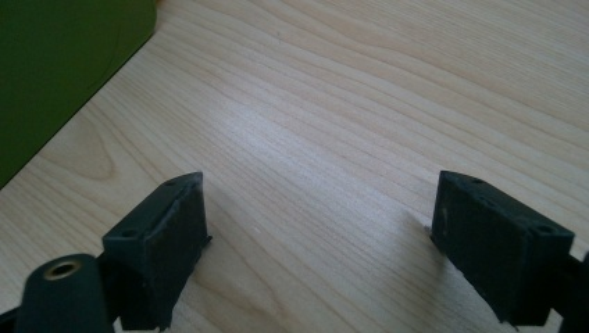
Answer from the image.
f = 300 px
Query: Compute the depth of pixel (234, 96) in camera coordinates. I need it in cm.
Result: 15.1 centimetres from the camera.
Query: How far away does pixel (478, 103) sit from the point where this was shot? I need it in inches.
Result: 5.8 inches or so.
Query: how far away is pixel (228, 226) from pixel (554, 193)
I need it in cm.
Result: roughly 13.6 centimetres
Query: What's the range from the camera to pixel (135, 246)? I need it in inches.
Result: The depth is 2.4 inches.
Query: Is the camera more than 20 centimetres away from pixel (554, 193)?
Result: no
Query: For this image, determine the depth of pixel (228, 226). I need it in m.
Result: Somewhere near 0.121 metres.
